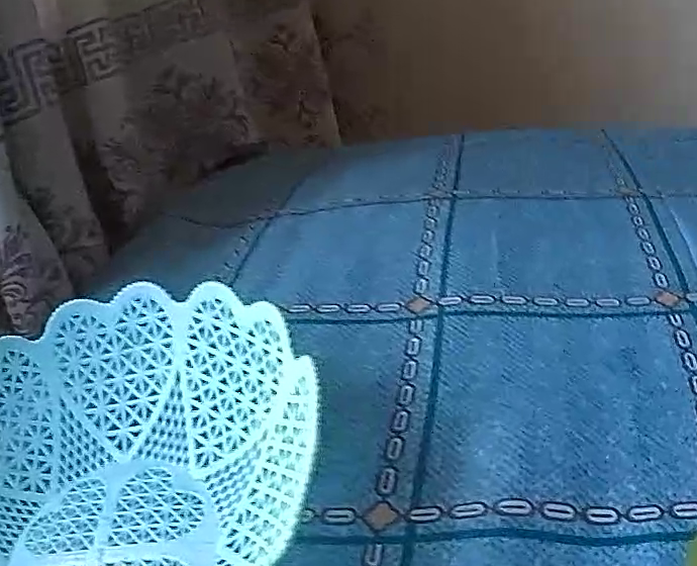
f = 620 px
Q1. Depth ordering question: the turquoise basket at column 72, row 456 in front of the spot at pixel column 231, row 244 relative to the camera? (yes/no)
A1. yes

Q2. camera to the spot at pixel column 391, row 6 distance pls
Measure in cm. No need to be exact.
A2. around 108 cm

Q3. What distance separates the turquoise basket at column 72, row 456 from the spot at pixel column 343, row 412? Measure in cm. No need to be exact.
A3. around 13 cm

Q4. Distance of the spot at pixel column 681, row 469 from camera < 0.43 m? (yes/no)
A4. yes

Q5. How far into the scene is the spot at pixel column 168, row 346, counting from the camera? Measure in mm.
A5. around 273 mm

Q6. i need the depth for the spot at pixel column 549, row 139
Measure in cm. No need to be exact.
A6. around 51 cm

